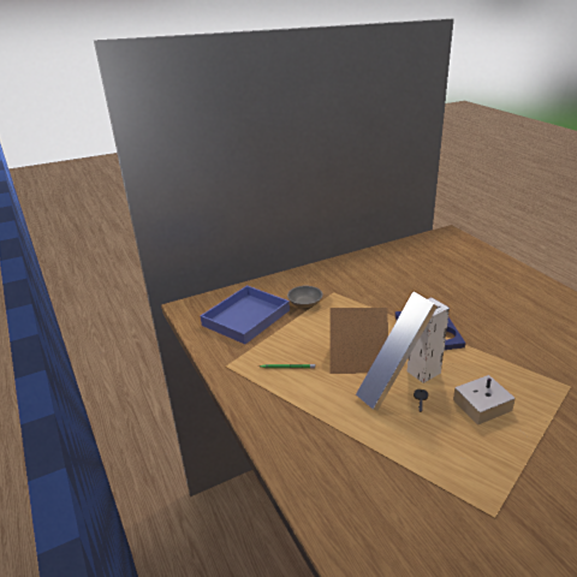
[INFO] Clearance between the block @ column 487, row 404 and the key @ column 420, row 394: 5 centimetres
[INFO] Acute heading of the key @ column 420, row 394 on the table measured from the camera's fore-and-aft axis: 15 deg
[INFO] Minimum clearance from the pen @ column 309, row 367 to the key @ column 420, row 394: 20 centimetres
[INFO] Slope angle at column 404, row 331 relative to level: 52 deg
